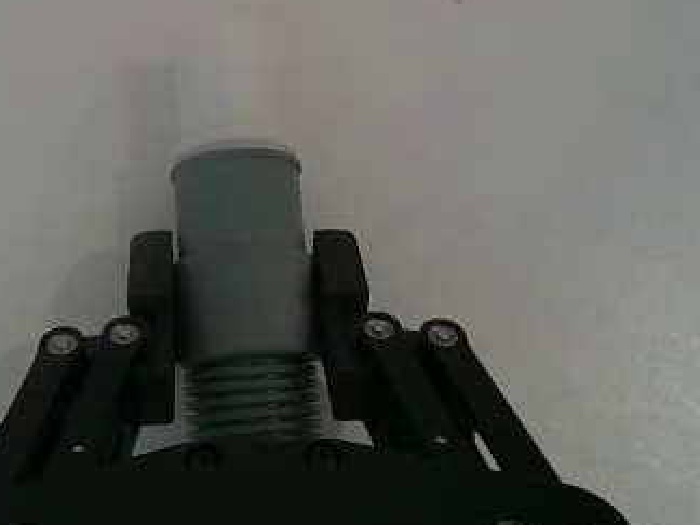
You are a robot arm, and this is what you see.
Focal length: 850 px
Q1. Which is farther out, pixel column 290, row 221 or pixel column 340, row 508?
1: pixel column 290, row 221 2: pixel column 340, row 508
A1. 1: pixel column 290, row 221

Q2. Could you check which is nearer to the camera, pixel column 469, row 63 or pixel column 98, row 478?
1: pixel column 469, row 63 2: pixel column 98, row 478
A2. 2: pixel column 98, row 478

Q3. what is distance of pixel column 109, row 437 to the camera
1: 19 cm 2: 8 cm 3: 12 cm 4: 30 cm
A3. 3: 12 cm

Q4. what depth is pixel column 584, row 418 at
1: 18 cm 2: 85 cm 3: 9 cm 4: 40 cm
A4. 1: 18 cm

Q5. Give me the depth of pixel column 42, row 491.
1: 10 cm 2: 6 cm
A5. 1: 10 cm

